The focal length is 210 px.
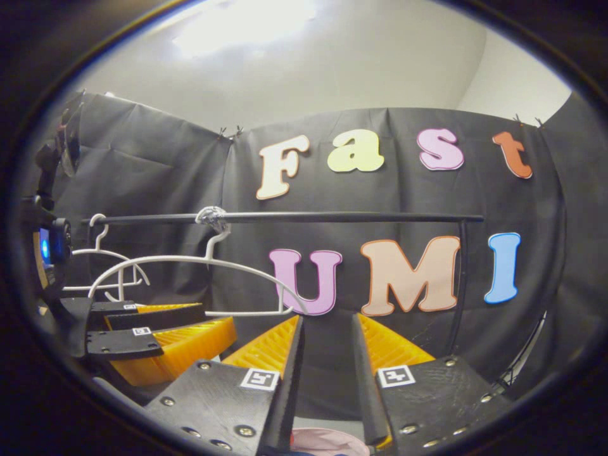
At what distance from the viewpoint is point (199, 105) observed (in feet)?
2.90

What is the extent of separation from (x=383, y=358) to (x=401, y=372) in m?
0.02

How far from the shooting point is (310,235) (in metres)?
0.76

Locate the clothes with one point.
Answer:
(324, 440)

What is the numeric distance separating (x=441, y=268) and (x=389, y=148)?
0.56 m

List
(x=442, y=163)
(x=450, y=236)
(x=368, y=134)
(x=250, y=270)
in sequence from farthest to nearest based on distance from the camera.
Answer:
(x=368, y=134) > (x=442, y=163) > (x=450, y=236) > (x=250, y=270)

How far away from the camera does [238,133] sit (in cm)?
112.5

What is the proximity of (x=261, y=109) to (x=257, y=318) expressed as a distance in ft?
4.30

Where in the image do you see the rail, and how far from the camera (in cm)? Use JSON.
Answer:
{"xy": [330, 217], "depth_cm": 30.4}

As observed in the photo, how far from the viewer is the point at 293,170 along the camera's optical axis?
86.5 cm

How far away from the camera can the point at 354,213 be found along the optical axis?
30.6 cm

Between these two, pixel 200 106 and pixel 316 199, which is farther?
pixel 200 106

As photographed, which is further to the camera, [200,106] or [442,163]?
[200,106]

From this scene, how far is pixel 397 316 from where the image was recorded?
588 millimetres

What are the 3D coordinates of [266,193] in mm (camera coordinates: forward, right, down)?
(895, -170, -178)

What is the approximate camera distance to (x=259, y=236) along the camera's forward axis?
854mm

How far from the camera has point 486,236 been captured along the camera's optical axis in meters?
0.49

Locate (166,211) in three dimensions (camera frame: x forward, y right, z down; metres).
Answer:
(0.704, -0.587, -0.083)

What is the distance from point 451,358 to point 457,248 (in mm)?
644
